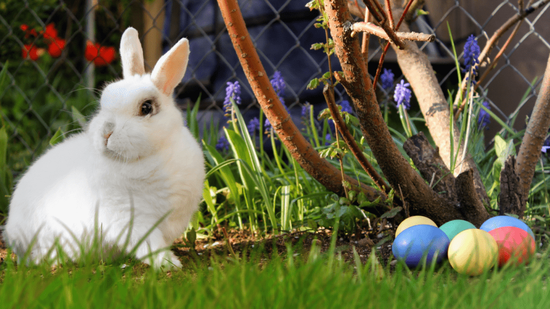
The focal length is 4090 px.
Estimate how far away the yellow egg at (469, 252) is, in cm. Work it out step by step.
Edge pixels: (447, 252), (498, 252)
Actual size ≈ 4.5 cm
Apparent size = 498 - 447 = 51 px
Depth = focal length * actual size / apparent size = 4090 * 4.5 / 51 = 360.9 cm
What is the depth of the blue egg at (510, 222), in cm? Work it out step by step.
Edge pixels: (479, 227), (534, 236)
Actual size ≈ 4.9 cm
Apparent size = sqrt((534 - 479)^2 + (236 - 227)^2) = 56 px
Depth = focal length * actual size / apparent size = 4090 * 4.9 / 56 = 357.9 cm
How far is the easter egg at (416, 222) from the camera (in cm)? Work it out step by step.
Edge pixels: (395, 235), (436, 225)
Actual size ≈ 3.8 cm
Apparent size = sqrt((436 - 395)^2 + (235 - 225)^2) = 42 px
Depth = focal length * actual size / apparent size = 4090 * 3.8 / 42 = 370.0 cm
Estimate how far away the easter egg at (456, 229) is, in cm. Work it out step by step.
Edge pixels: (439, 227), (476, 228)
Actual size ≈ 3.3 cm
Apparent size = sqrt((476 - 439)^2 + (228 - 227)^2) = 37 px
Depth = focal length * actual size / apparent size = 4090 * 3.3 / 37 = 364.8 cm
